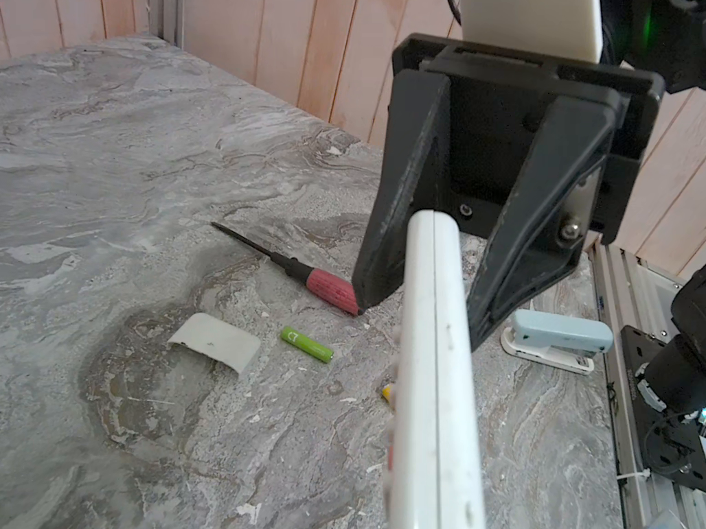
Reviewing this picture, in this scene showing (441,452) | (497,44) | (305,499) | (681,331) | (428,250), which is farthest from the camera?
(681,331)

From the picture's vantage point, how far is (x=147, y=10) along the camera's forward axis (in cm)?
76.7

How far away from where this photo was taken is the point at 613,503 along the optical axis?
0.330m

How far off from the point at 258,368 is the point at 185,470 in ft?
0.279

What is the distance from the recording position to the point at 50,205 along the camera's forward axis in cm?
42.9

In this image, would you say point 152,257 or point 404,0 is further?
point 404,0

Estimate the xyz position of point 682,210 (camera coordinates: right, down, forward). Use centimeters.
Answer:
(50.1, -7.9, 63.7)

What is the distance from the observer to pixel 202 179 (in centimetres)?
51.5

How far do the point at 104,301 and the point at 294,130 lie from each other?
0.357 metres

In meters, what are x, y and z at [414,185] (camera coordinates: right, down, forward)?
(0.022, -0.025, 0.161)

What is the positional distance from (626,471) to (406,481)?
1.283 feet

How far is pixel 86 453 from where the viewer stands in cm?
28.3

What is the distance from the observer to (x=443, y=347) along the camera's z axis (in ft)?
0.315

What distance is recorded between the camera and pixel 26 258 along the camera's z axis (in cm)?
38.2

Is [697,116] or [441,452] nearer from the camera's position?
[441,452]

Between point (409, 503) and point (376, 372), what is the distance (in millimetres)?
310

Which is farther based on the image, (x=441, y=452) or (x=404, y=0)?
(x=404, y=0)

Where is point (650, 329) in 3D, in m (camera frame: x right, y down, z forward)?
(0.384, 0.078, 0.533)

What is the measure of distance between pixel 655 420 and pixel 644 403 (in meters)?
0.021

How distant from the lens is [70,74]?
0.592 metres

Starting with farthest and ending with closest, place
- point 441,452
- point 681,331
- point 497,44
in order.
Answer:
1. point 681,331
2. point 497,44
3. point 441,452

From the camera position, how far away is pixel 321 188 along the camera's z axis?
1.858 feet

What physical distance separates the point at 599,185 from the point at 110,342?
1.044 feet
